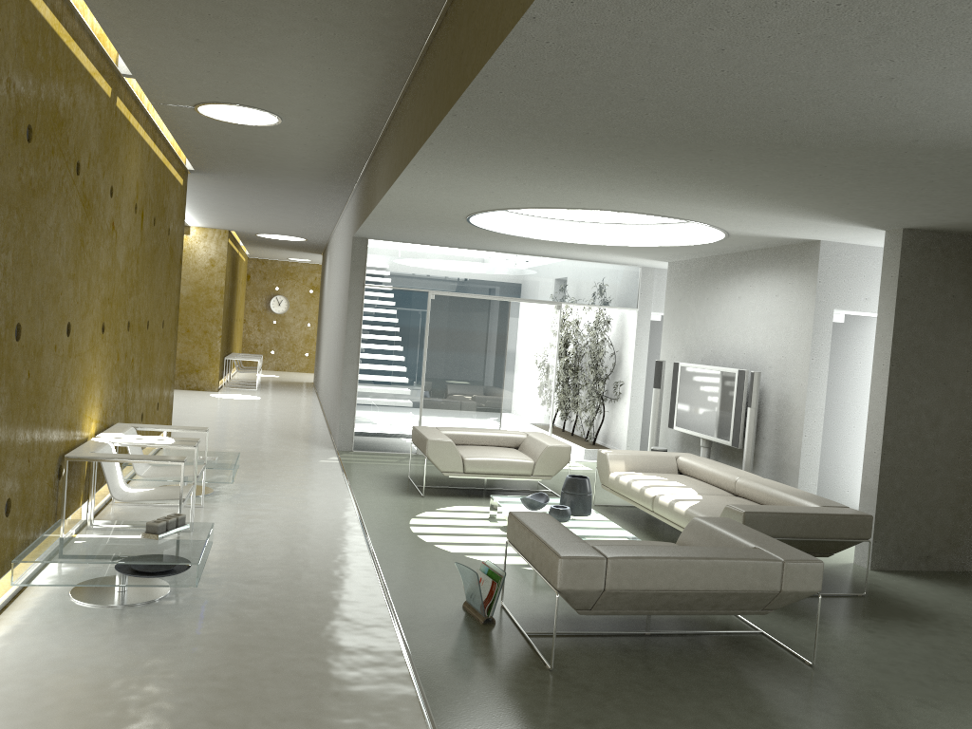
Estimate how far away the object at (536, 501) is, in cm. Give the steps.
Endpoints: (523, 505), (549, 496)
True span ≈ 22.3 cm
Span in pixels = √((549 − 523)² + (505 − 496)²) = 28 px
Focal length ≈ 840 px
Depth = focal length × true span / span in pixels = 840 × 22.3 / 28 = 669.0 cm
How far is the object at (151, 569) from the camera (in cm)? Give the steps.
Endpoints: (130, 568), (177, 568)
True span ≈ 25.9 cm
Span in pixels = 177 − 130 = 47 px
Depth = focal length × true span / span in pixels = 840 × 25.9 / 47 = 462.9 cm
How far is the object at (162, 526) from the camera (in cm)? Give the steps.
Endpoints: (142, 534), (186, 519)
True span ≈ 27.6 cm
Span in pixels = √((186 − 142)² + (534 − 519)²) = 46 px
Depth = focal length × true span / span in pixels = 840 × 27.6 / 46 = 504.0 cm
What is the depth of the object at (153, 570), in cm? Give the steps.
Endpoints: (115, 567), (187, 569)
True span ≈ 40.2 cm
Span in pixels = √((187 − 115)² + (569 − 567)²) = 72 px
Depth = focal length × true span / span in pixels = 840 × 40.2 / 72 = 469.0 cm
